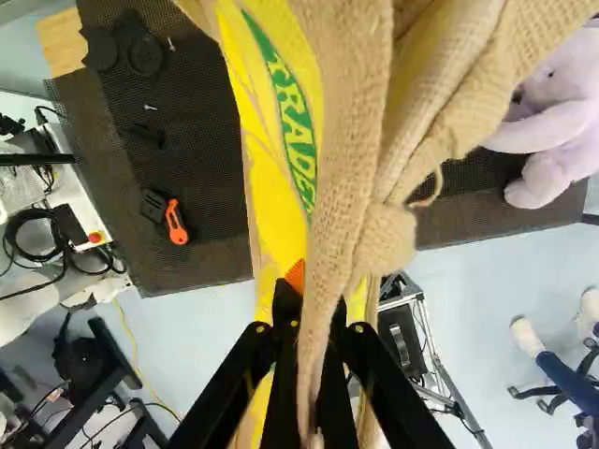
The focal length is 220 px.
Question: Depth of the spot at pixel column 317, row 408 from the viewer? In cm, please. No need to be exact.
Answer: Around 9 centimeters.

Question: How far does the camera sit from the spot at pixel column 225, row 345? In cm, please. No need to be exact.
Answer: Around 143 centimeters.

Question: Depth estimate for the spot at pixel column 141, row 339, please. In cm, please. No need to be exact.
Answer: Around 142 centimeters.

Question: Roughly how far is the spot at pixel column 349, row 354 from the spot at pixel column 219, row 226 in the actual scene? In cm, please. No need to be exact.
Answer: Around 46 centimeters.

Question: How far is the spot at pixel column 219, row 226 from me, looking through this camera? In cm, please. No need to be exact.
Answer: Around 51 centimeters.

